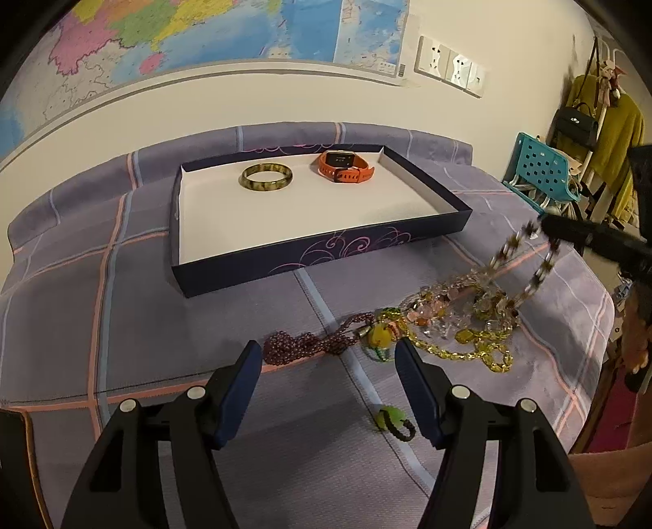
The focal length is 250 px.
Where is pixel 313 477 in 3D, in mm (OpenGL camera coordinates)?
(-7, -100, -98)

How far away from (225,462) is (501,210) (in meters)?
0.475

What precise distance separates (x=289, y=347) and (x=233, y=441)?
66mm

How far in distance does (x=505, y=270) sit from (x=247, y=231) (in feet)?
0.899

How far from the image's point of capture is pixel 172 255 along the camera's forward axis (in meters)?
0.144

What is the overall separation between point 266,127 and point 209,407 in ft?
1.273

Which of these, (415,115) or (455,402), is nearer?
(455,402)

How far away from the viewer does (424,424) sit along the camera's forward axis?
0.073 metres

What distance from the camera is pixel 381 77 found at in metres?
0.336

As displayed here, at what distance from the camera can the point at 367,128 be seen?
1.302 feet

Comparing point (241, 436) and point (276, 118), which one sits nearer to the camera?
point (241, 436)

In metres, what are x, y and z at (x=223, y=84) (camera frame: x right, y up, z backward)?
(-0.150, 0.289, -0.256)

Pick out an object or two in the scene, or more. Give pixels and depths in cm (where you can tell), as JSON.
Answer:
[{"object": "orange watch", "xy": [345, 167]}, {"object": "shallow dark-blue box", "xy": [318, 261], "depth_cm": 19.6}, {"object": "yellow chain", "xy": [469, 354]}, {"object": "brown-and-clear bead chain", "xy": [505, 252]}, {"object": "dark purple bead string", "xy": [302, 346]}, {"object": "small green bead charm", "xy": [395, 418], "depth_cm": 12.3}]

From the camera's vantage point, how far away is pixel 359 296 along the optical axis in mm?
183

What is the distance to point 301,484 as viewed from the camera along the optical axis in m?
0.095

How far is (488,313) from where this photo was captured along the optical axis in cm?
18.4

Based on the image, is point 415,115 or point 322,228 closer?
point 322,228

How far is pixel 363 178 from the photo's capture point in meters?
0.300
